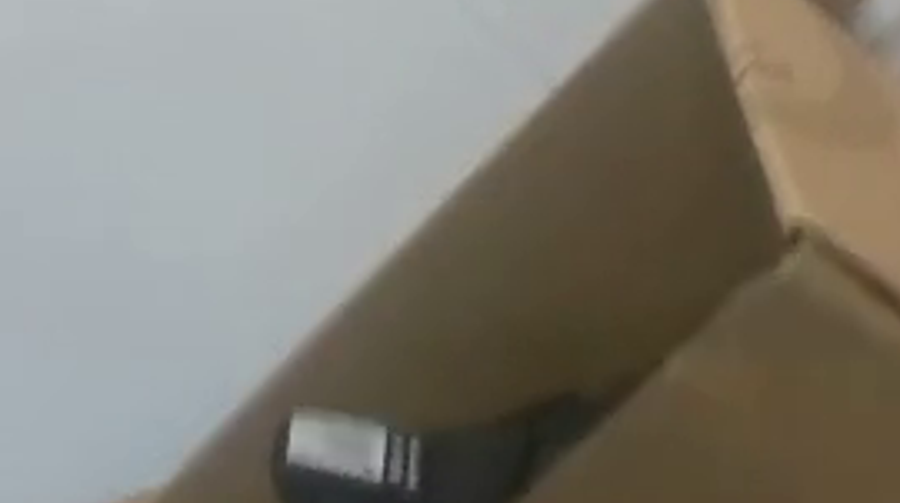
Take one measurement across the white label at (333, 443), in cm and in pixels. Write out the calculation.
Physical size ≈ 3.0 cm
Edge pixels: (286, 436), (388, 453)
Apparent size = √((388 − 286)² + (453 − 436)²) = 103 px
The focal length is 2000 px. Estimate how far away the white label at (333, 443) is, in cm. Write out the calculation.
Depth = focal length × physical size / apparent size = 2000 × 3.0 / 103 = 58.3 cm
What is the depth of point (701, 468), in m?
0.378
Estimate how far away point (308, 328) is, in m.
0.827
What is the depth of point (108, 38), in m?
0.755
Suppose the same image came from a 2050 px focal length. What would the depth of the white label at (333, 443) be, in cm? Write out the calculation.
Depth = focal length × physical size / apparent size = 2050 × 3.0 / 103 = 59.7 cm
